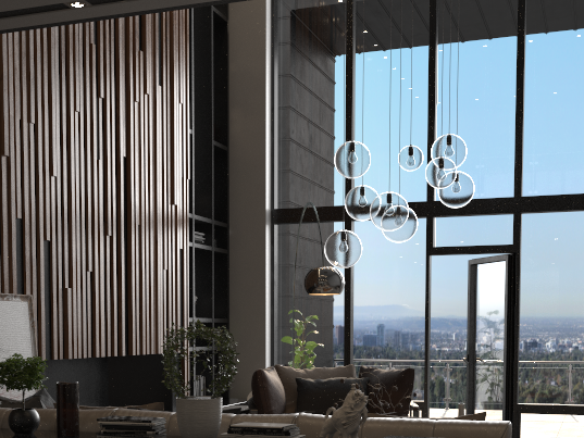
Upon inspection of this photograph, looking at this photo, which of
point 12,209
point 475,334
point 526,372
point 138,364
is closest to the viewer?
point 12,209

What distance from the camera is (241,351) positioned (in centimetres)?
1029

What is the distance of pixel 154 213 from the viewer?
835 centimetres

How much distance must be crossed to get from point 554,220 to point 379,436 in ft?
19.6

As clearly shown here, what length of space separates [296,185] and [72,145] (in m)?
3.90

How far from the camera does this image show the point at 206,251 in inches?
394

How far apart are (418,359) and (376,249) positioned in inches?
48.7

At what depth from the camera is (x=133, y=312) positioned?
25.5ft

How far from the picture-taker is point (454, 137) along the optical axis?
20.4 feet

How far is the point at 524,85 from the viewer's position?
998cm

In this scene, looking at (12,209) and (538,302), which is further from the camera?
(538,302)

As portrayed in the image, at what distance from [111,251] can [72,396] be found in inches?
124

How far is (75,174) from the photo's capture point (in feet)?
23.3

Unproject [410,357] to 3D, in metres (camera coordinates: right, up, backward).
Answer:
(1.25, -1.44, -10.00)

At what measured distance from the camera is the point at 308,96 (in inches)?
419

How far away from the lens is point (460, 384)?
14325 millimetres

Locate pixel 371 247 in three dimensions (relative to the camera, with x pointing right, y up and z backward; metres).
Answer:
(0.84, -0.31, -10.26)

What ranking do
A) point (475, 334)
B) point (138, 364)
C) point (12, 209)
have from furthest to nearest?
1. point (475, 334)
2. point (138, 364)
3. point (12, 209)

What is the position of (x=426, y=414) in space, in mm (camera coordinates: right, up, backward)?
(1404, -2009, -9767)

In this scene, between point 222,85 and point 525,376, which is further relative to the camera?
point 222,85

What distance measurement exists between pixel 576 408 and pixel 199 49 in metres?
5.26

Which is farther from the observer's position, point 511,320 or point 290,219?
point 290,219

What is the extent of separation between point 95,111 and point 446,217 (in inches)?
163
